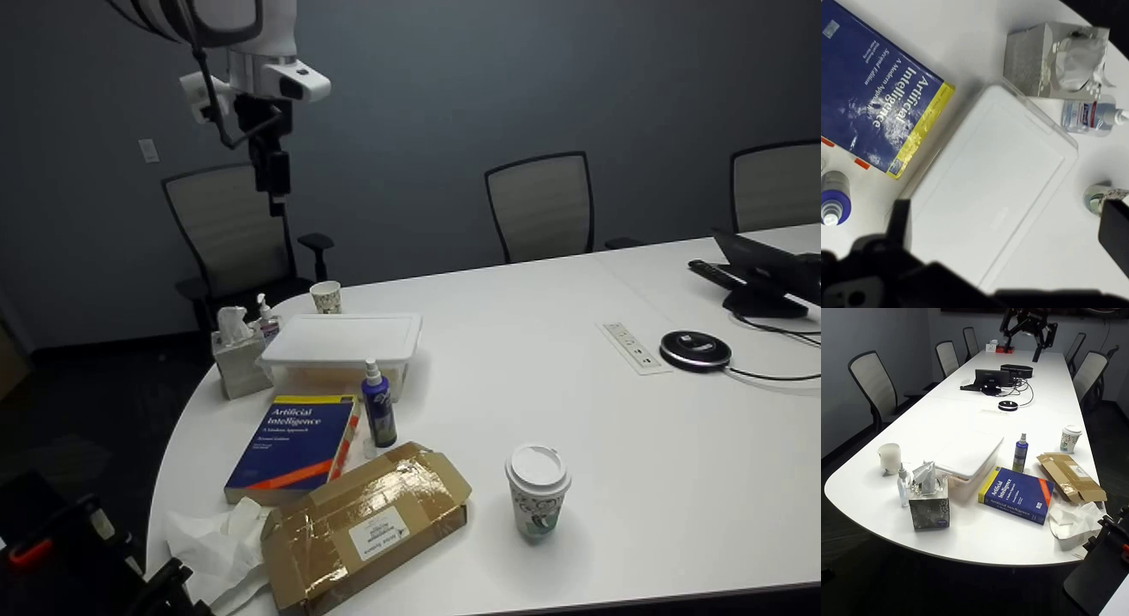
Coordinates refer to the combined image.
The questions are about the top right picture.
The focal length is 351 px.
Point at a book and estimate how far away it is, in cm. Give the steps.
Location: (854, 91)
Edges: (828, 139), (891, 42)
Size in pixels = sqrt((891 - 828)**2 + (139 - 42)**2) = 116 px
Actual size ~ 17.5 cm
Depth = focal length * actual size / size in pixels = 351 * 17.5 / 116 = 53.0 cm
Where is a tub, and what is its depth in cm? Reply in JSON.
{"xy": [989, 182], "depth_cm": 55.7}
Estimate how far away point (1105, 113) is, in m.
0.65
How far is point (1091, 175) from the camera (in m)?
0.72
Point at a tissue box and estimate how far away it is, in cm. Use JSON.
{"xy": [1024, 64], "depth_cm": 54.5}
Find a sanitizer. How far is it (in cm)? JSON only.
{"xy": [1091, 117], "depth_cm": 65.2}
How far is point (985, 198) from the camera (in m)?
0.56
